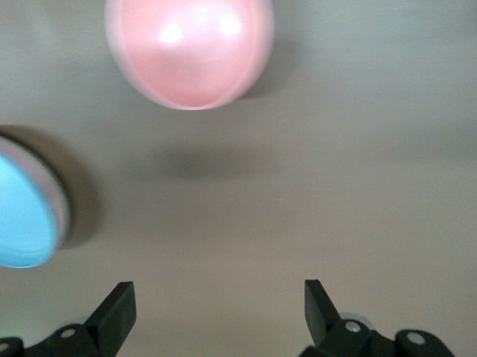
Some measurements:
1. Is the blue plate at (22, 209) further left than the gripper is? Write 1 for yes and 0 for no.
1
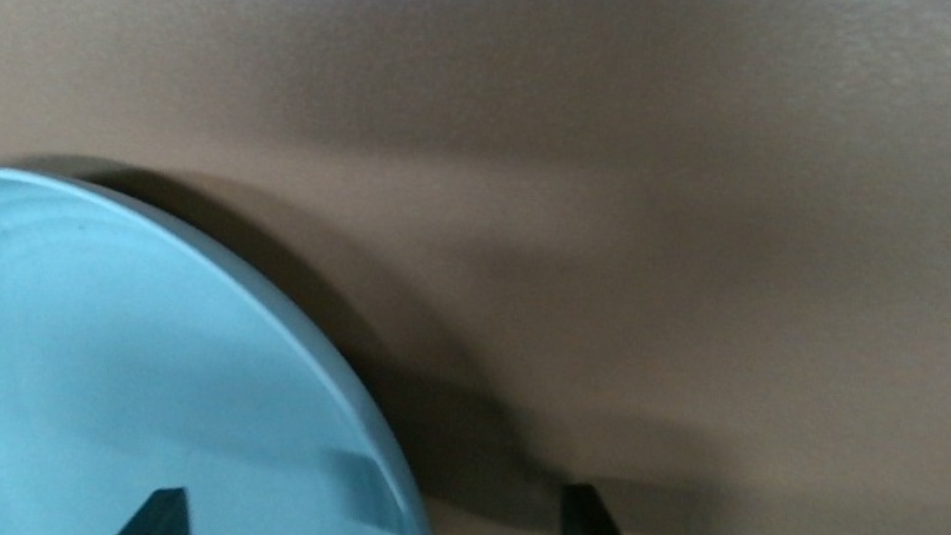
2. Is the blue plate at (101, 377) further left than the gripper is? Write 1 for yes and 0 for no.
1
